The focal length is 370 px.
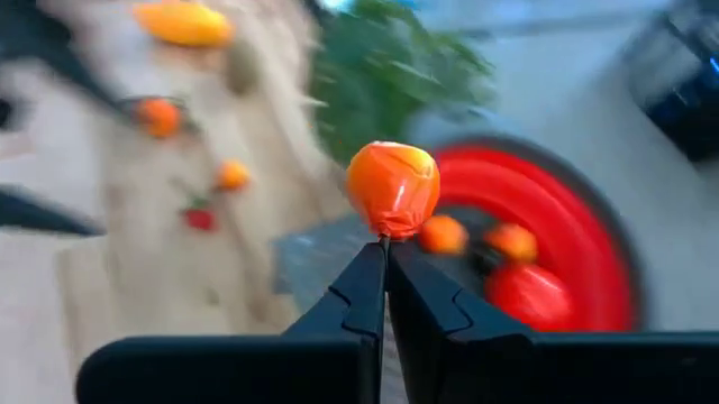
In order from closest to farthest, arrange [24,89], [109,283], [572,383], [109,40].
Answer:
[572,383] → [109,283] → [24,89] → [109,40]

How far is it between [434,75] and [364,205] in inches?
9.65

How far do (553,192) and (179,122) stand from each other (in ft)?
1.416

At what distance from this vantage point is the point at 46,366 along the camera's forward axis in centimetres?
32.0

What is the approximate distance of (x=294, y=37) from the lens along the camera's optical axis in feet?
1.934

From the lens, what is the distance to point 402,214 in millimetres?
105

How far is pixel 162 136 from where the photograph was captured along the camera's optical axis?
45.0cm

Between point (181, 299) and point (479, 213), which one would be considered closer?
point (479, 213)

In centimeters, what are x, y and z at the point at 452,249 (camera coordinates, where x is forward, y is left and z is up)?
(28.7, -7.4, -3.9)

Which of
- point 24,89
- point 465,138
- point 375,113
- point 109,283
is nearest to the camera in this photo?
point 465,138

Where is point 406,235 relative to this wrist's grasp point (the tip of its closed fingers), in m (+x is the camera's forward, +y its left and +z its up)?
(-0.002, -0.004, 0.008)

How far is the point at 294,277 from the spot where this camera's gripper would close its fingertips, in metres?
0.177

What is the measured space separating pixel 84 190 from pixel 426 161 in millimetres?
430

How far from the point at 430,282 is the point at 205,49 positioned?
567 mm

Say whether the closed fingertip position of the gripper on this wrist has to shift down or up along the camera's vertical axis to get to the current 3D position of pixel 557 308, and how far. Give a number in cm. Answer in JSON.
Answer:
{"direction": "down", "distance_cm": 5.8}

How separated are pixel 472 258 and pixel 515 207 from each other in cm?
5.7

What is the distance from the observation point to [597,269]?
273mm

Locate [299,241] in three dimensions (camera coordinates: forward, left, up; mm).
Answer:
(285, 45, -32)

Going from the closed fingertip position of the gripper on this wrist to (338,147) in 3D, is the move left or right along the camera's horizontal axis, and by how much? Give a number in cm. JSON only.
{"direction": "left", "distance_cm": 2.7}

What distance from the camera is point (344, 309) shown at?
0.218 feet

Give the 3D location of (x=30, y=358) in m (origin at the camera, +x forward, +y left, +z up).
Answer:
(0.320, 0.288, -0.140)

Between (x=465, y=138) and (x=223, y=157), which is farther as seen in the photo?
(x=223, y=157)

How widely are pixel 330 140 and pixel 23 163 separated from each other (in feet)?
1.154

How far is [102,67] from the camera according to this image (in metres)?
0.477

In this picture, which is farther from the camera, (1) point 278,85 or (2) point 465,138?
(1) point 278,85

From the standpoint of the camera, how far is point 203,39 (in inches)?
20.41

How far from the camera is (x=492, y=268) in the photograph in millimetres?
290
